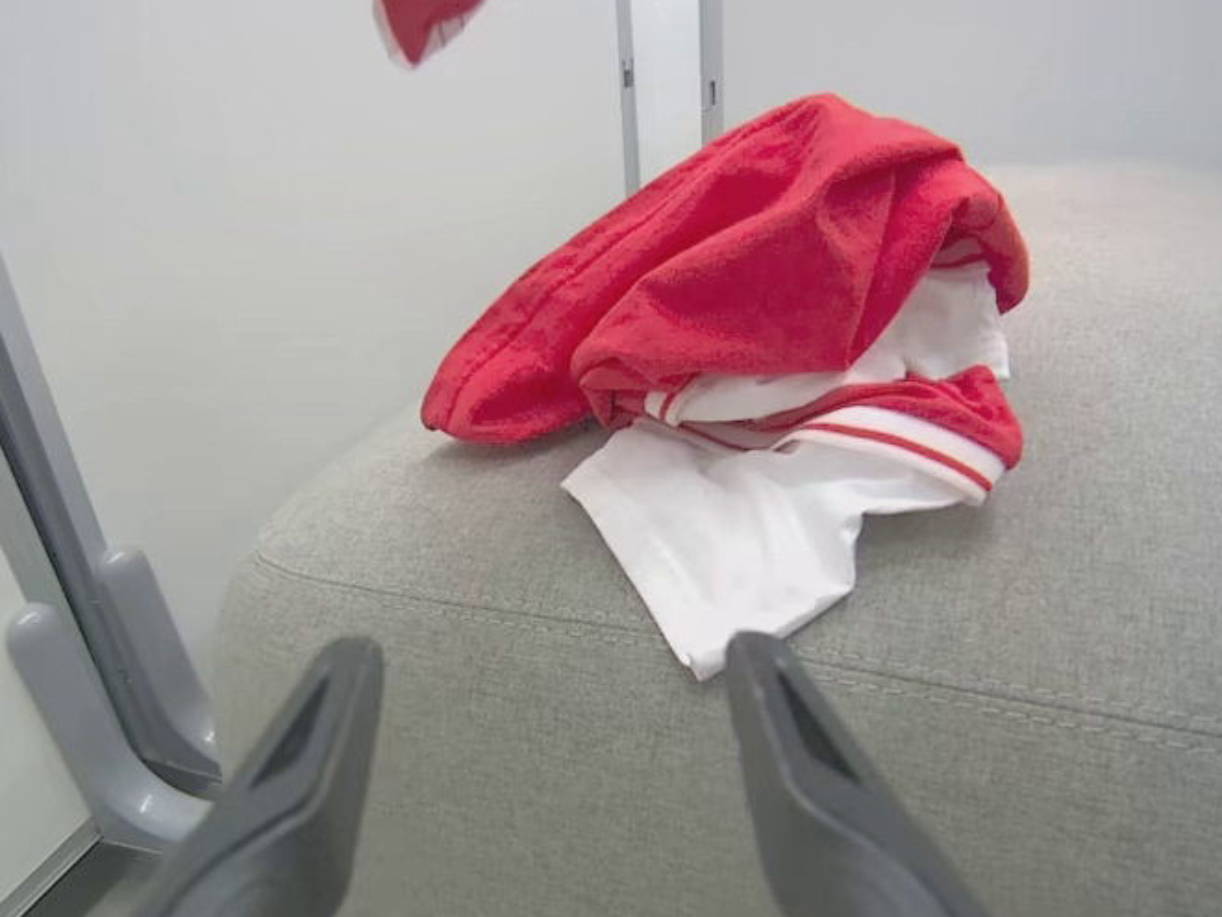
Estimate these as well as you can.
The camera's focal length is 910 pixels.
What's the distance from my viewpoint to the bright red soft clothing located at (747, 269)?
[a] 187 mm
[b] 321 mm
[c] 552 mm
[b]

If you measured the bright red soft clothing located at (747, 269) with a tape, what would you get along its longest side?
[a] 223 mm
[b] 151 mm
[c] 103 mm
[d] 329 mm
[a]

